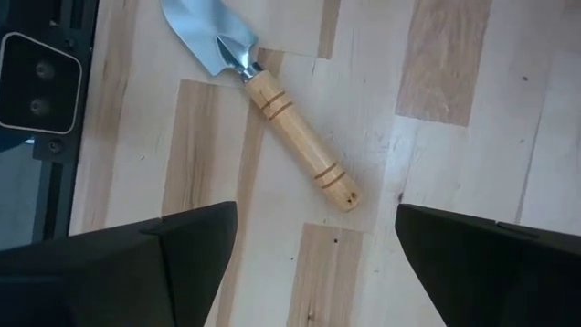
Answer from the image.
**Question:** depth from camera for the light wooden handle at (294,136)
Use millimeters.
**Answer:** 169 mm

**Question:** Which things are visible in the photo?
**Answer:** A wooden-handled trowel, a wooden surface, two black gripper fingers and some dark equipment at the left edge are visible.

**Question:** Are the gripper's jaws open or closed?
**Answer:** Open

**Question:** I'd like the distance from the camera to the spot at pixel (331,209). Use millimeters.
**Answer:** 184 mm

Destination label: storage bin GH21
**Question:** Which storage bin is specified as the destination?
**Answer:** Storage bin GH21

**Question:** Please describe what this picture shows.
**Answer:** A small hand tool lies on a light wooden surface in front of a pair of dark gripper fingers.

